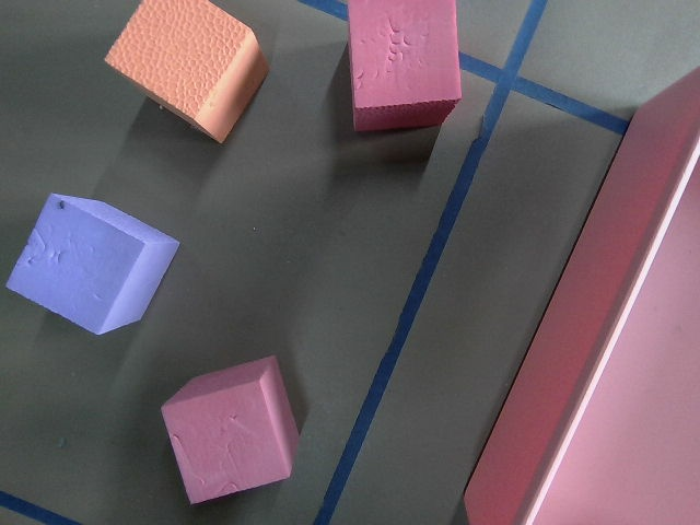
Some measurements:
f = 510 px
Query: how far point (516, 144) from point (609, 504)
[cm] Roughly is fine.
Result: 25
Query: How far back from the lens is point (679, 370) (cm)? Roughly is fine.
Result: 34
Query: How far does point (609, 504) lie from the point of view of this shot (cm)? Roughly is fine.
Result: 34
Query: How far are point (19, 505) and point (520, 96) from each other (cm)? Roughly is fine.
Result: 44
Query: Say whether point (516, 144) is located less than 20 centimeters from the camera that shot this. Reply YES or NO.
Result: NO
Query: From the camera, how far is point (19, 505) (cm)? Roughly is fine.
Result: 34
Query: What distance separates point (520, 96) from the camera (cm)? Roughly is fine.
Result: 34
